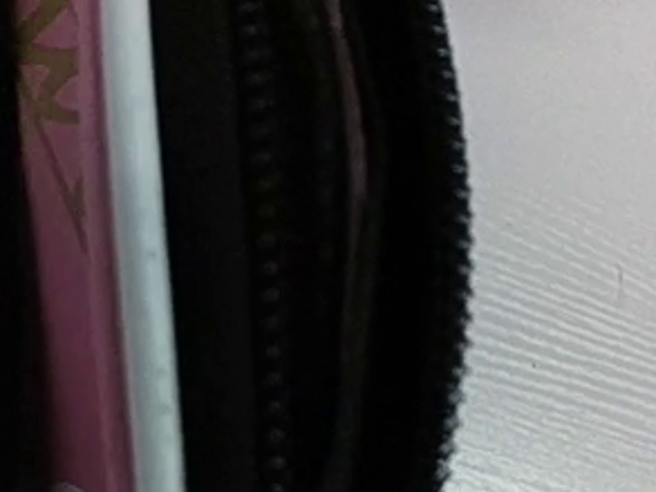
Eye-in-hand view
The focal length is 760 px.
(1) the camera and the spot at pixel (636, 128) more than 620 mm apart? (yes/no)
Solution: No.
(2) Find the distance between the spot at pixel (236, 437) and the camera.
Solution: 52 mm or so.
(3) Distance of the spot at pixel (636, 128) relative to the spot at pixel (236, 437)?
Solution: Close to 276 mm.
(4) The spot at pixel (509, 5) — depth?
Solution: That's 295 mm.
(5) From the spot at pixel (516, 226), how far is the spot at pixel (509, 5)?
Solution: 96 mm or so.
